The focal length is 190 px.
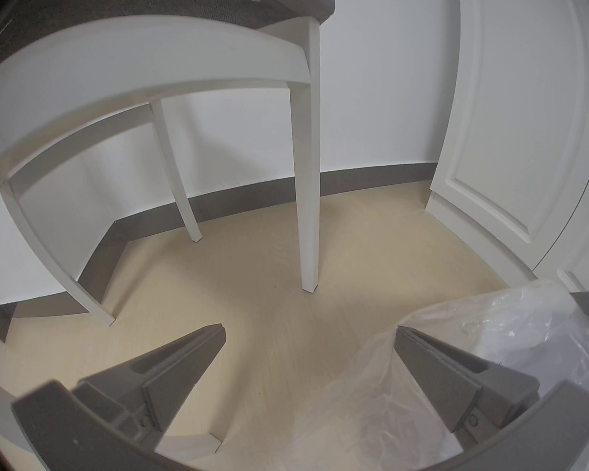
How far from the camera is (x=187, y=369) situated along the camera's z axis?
0.06 metres

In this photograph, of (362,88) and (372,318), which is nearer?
(372,318)

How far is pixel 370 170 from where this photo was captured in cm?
65.7

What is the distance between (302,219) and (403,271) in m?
0.30

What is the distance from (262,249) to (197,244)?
0.20m

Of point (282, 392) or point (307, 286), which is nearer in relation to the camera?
point (282, 392)

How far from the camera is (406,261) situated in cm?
41.6

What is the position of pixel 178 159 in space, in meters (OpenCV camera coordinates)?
(-0.334, -0.217, 0.464)

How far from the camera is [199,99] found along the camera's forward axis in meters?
0.39

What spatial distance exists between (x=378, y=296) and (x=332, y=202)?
0.38 meters

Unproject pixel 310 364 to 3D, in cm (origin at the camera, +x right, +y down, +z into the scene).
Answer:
(2.4, 21.1, 26.6)

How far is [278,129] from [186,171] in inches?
11.62

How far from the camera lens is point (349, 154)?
59.8 cm

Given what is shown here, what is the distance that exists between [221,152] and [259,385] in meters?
0.56

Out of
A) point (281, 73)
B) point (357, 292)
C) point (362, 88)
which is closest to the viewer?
point (281, 73)

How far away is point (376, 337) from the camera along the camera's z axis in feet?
0.94

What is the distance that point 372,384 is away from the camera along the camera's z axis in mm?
226

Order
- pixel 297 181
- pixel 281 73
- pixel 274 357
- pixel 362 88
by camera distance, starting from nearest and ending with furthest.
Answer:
1. pixel 281 73
2. pixel 297 181
3. pixel 274 357
4. pixel 362 88

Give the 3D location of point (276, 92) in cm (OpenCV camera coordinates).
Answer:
(-5.3, -38.5, 42.6)

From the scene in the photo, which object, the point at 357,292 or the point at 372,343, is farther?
the point at 357,292

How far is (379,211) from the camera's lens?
0.58 meters

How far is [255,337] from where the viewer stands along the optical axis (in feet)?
1.01

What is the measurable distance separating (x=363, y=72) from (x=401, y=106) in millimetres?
200
